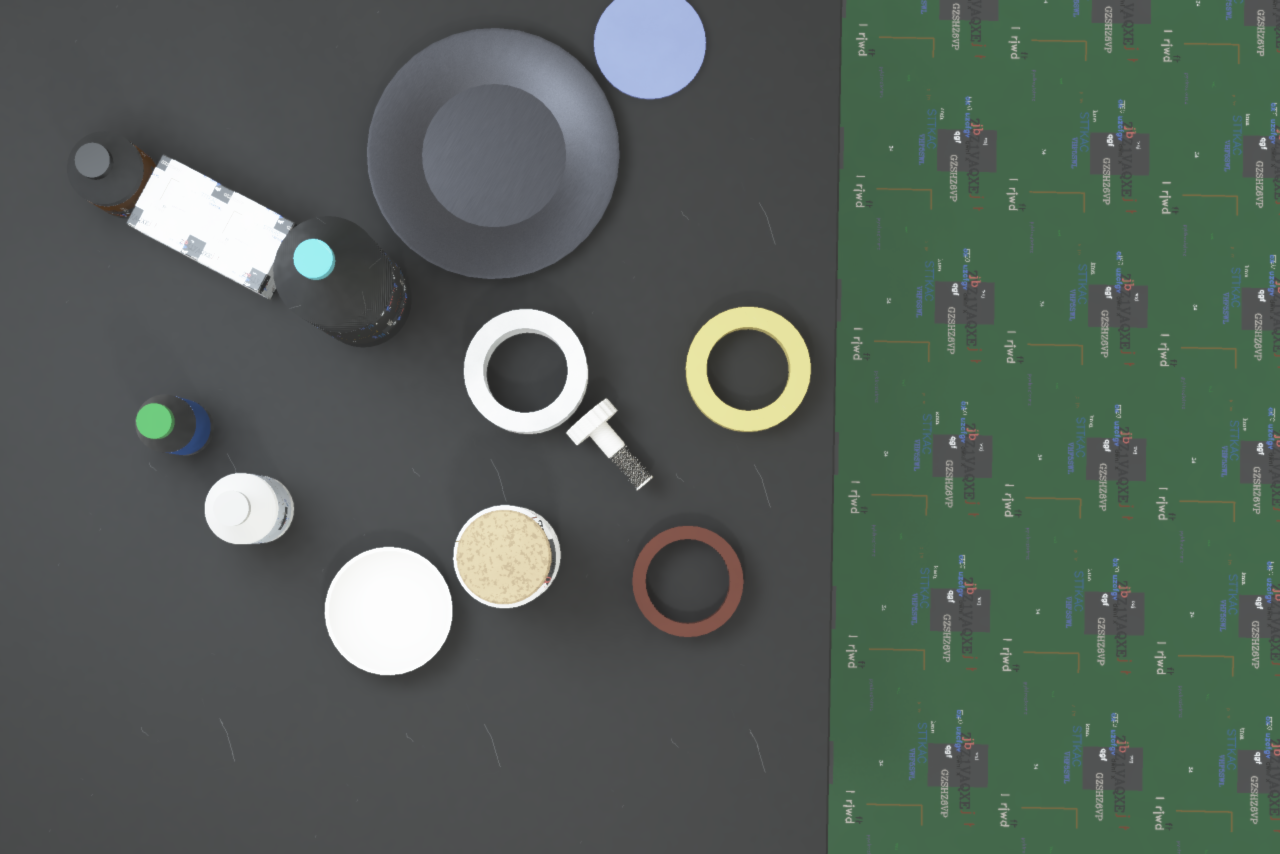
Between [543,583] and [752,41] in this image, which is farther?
[752,41]

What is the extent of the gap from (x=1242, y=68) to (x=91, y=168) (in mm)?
1697

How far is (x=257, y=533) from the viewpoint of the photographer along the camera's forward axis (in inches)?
75.17

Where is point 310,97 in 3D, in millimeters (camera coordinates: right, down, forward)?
(-302, -302, 2033)

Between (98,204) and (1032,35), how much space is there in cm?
148.3

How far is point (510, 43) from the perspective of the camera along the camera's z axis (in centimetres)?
202.1

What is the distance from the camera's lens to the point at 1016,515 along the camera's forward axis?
2.955m

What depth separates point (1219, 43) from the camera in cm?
298.3

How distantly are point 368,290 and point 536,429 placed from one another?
25.4 cm

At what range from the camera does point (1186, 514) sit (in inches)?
116.35

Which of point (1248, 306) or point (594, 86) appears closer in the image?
point (594, 86)

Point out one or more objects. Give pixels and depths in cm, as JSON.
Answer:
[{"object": "plate", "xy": [493, 153], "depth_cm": 202.7}]

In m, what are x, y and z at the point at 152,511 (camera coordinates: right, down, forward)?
(-0.443, 0.077, 2.017)

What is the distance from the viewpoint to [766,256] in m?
2.027

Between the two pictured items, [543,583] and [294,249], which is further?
[543,583]

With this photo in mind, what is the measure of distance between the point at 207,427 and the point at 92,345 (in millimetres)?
138

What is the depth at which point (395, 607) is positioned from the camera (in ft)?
6.590

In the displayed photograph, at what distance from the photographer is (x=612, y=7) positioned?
80.03 inches
